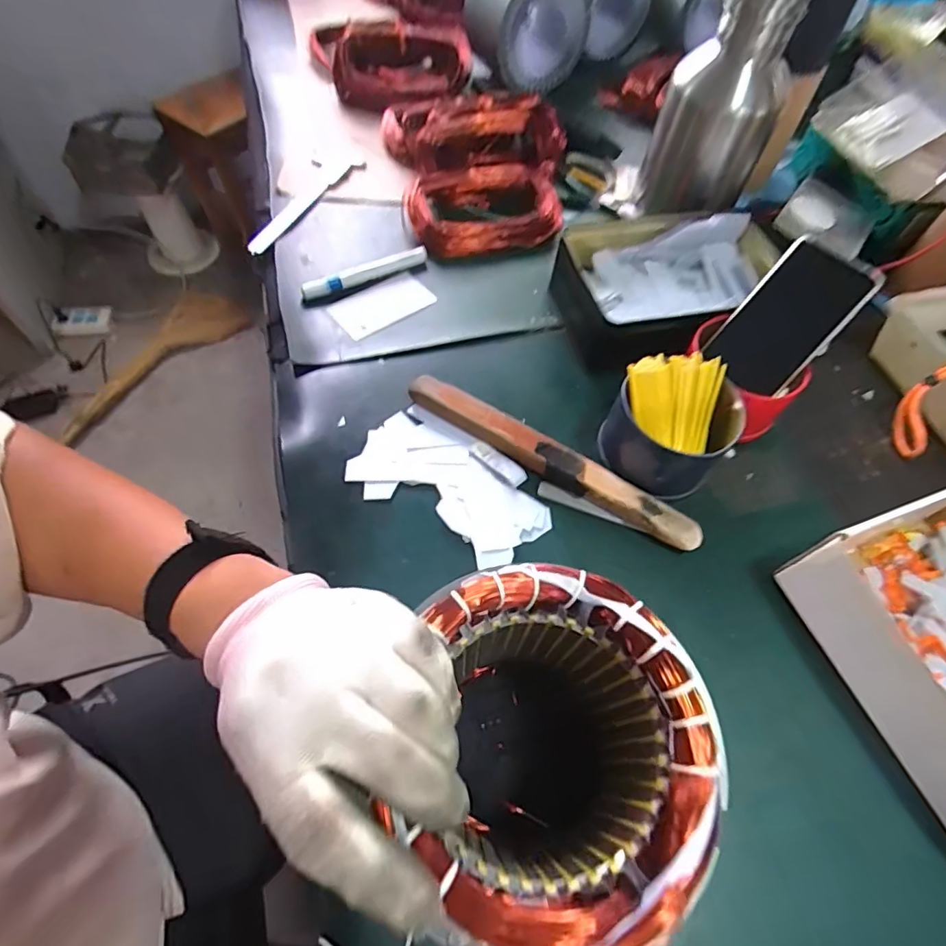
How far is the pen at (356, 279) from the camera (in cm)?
56.7
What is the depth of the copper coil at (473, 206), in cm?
62.0
